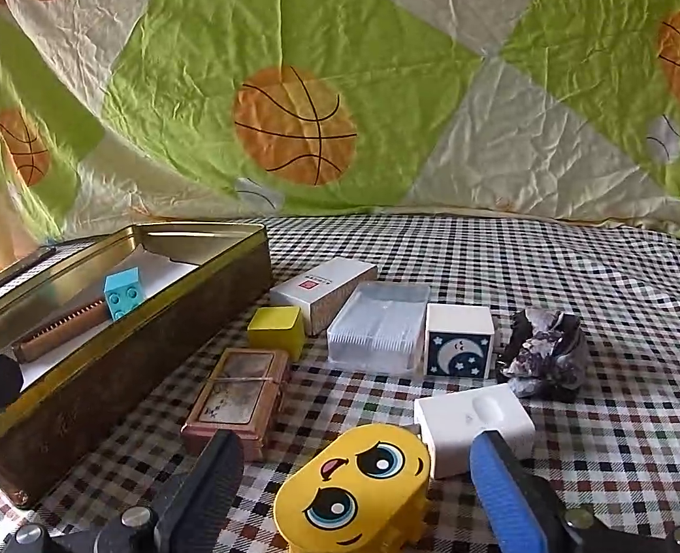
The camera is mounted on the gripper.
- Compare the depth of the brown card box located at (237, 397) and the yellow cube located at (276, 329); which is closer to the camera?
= brown card box
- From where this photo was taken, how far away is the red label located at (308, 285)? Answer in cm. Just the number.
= 28.5
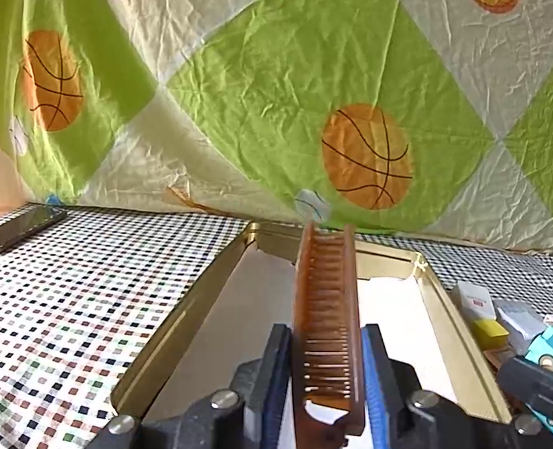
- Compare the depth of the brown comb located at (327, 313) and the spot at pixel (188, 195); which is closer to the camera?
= brown comb located at (327, 313)
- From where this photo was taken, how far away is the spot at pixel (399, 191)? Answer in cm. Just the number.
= 51.3
